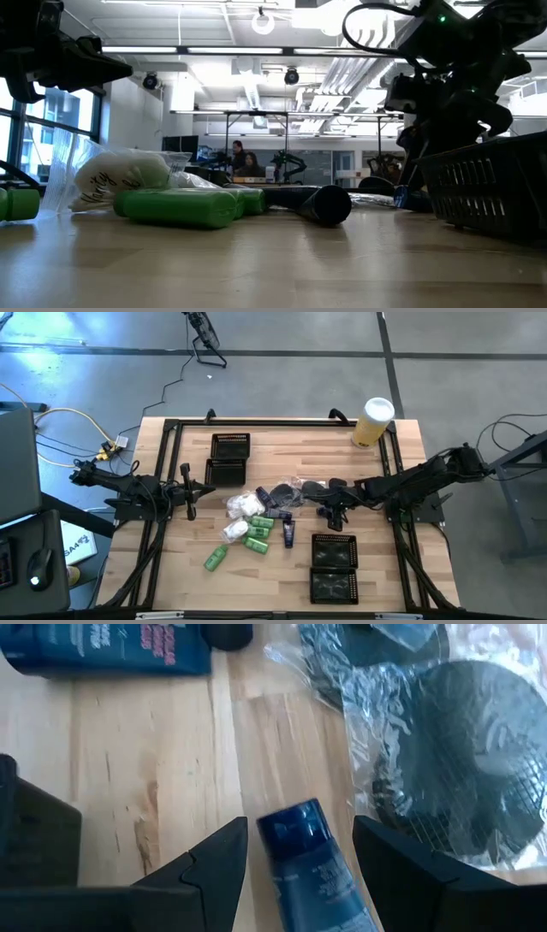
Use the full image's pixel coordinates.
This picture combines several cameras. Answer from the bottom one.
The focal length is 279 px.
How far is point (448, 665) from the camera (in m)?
0.129
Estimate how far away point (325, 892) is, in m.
0.104
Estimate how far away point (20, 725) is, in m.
0.157
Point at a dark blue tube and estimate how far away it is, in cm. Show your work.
Location: (303, 858)
Edges: (277, 893), (345, 862)
Span in the image = √((345 − 277)² + (893 − 862)²) = 75 px
Actual span ≈ 3.0 cm
Distance from the camera = focal length × actual span / span in the image = 279 × 3.0 / 75 = 11.2 cm
